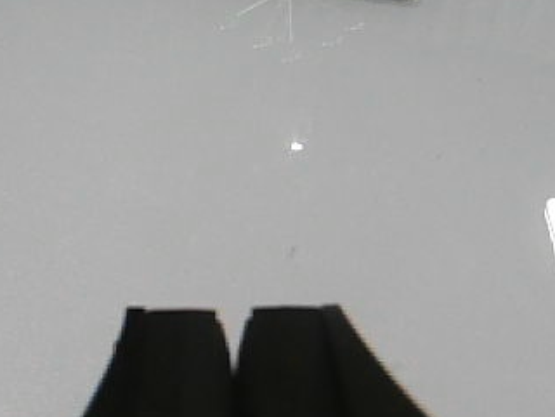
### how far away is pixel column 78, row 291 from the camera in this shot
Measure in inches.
about 12.5 inches

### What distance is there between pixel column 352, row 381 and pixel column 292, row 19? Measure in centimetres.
about 42.9 centimetres

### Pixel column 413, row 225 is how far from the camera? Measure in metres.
about 0.374 metres

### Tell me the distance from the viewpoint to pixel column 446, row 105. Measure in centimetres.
about 45.4 centimetres

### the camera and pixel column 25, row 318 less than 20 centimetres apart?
no

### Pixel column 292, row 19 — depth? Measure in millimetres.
about 505 millimetres

